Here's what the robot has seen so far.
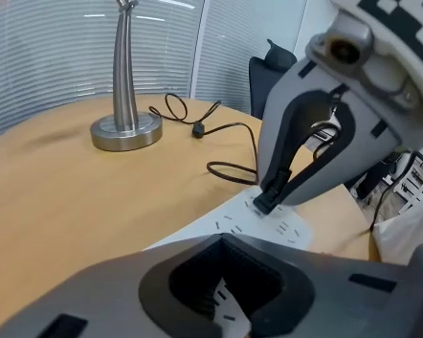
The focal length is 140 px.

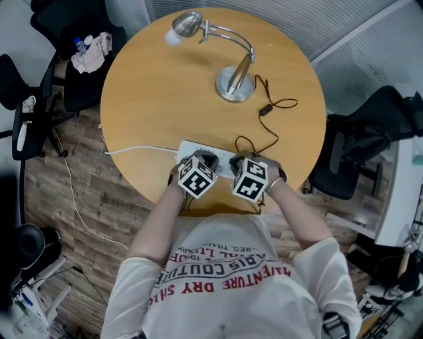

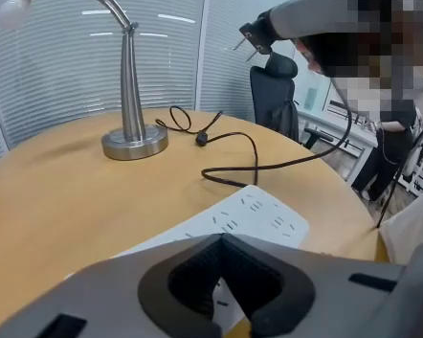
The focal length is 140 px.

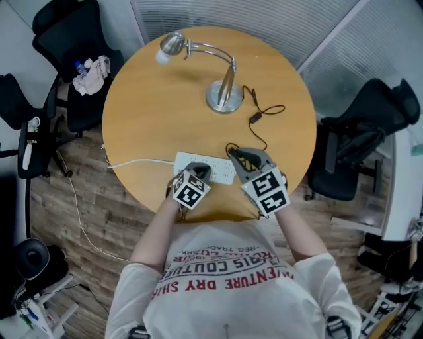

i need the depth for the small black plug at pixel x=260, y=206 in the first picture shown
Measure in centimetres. 12.6cm
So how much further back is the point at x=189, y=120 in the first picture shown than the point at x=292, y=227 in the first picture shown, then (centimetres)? 28.6cm
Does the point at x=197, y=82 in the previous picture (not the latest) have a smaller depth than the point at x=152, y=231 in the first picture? no
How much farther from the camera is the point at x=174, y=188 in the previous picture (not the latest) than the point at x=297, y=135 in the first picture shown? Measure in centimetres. 9.7cm
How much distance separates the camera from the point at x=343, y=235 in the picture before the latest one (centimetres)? 14.6cm
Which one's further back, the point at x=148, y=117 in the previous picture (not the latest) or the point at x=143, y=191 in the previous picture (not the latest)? the point at x=148, y=117 in the previous picture (not the latest)
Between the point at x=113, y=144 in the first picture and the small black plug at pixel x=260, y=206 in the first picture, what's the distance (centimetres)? 24.8cm
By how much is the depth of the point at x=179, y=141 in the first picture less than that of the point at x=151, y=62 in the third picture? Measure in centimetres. 30.6cm
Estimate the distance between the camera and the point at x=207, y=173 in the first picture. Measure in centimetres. 22.2cm
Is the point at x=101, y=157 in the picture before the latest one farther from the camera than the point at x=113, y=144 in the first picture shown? yes
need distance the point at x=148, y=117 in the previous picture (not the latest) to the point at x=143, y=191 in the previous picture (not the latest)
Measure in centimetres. 45.5cm
